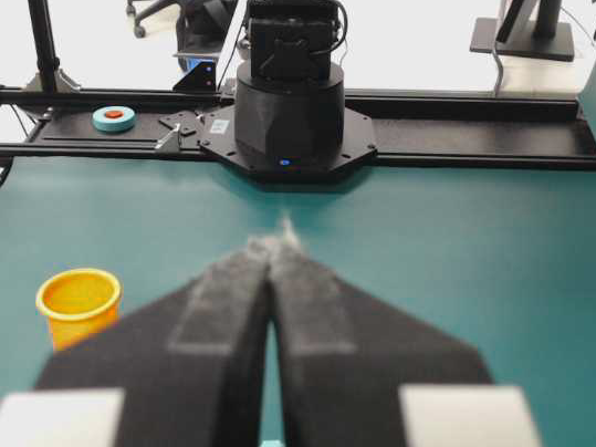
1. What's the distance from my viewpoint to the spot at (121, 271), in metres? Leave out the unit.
0.632
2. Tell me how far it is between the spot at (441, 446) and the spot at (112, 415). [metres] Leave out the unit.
0.036
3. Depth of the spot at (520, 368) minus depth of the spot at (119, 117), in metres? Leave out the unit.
-0.367
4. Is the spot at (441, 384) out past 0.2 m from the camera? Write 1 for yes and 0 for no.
0
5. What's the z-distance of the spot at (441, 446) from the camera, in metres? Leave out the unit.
0.078
